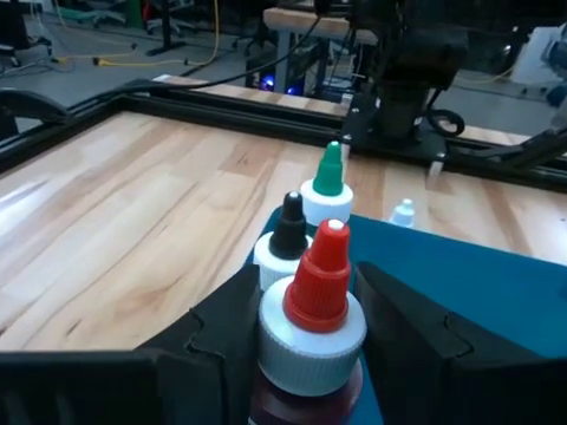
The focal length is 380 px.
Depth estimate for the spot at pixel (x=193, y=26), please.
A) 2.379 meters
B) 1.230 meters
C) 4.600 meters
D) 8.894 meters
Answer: C) 4.600 meters
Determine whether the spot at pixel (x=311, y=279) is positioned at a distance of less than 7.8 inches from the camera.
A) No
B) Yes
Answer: B) Yes
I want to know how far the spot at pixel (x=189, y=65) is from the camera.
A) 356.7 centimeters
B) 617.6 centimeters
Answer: A) 356.7 centimeters
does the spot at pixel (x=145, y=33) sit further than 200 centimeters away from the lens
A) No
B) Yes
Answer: B) Yes
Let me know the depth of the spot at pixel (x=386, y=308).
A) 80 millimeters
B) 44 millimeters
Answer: A) 80 millimeters
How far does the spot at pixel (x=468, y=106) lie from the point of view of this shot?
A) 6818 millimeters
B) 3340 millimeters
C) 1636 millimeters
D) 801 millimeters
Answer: B) 3340 millimeters
